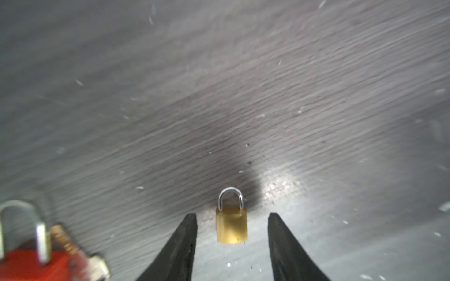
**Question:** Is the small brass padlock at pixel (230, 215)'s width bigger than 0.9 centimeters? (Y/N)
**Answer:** Y

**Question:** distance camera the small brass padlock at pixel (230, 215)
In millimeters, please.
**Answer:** Its depth is about 100 millimeters.

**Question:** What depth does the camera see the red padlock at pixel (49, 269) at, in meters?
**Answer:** About 0.099 meters from the camera.

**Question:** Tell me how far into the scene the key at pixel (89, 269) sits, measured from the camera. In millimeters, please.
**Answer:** The camera is 112 millimeters from the key at pixel (89, 269).

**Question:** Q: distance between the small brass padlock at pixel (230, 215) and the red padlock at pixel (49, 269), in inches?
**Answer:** About 4.7 inches apart.

